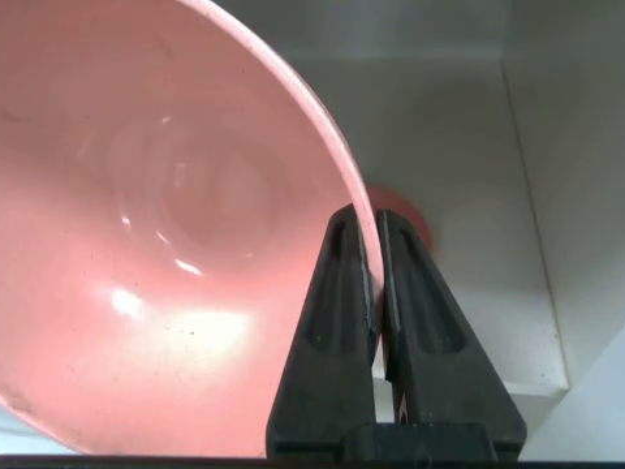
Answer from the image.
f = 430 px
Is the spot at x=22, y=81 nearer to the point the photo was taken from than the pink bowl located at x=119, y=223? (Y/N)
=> Y.
